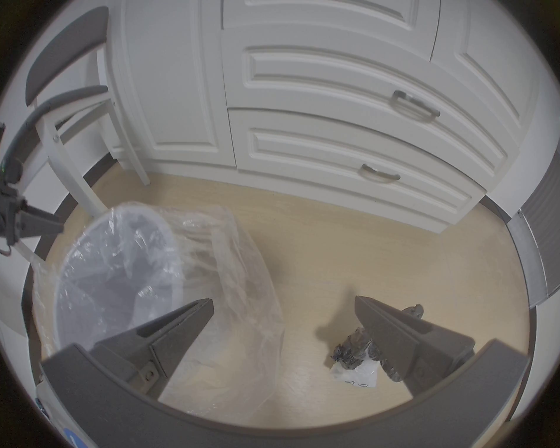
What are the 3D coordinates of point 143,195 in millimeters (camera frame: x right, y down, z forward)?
(-546, -113, 479)

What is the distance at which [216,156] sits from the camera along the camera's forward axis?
42.5 cm

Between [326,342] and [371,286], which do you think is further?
[371,286]

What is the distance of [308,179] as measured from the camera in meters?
0.42

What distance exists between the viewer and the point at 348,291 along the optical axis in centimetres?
32.7

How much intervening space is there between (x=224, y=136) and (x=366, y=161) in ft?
1.22

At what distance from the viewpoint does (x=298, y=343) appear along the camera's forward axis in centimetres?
26.1

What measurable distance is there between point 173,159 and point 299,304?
0.62 m

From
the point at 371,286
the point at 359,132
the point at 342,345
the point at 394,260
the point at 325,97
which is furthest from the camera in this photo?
the point at 394,260

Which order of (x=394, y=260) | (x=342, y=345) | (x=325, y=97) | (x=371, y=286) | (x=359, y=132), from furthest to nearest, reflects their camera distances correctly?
1. (x=394, y=260)
2. (x=371, y=286)
3. (x=359, y=132)
4. (x=325, y=97)
5. (x=342, y=345)

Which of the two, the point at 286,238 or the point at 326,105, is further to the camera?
the point at 286,238

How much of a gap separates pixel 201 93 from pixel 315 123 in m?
0.28

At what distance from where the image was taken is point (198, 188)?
1.650ft

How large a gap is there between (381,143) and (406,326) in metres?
0.36

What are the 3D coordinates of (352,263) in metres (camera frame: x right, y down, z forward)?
(0.189, 0.103, 0.369)

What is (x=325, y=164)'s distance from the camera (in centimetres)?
36.9

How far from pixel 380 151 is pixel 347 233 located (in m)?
0.24

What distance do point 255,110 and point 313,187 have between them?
0.26 meters

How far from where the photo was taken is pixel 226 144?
0.38 meters

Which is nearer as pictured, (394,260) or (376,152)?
(376,152)

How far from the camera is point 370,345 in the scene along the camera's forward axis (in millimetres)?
172

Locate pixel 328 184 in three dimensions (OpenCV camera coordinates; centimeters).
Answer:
(13.8, -11.1, 41.3)

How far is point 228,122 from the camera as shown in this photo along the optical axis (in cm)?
33.0
